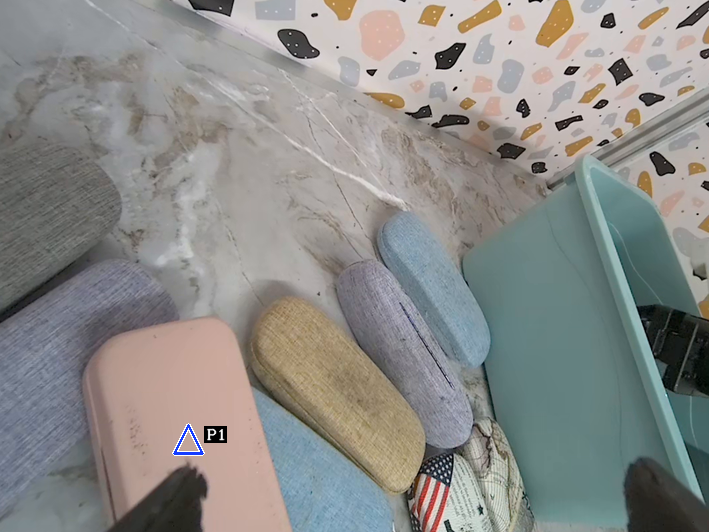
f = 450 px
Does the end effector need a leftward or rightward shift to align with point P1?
left
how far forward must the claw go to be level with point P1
8.5 centimeters
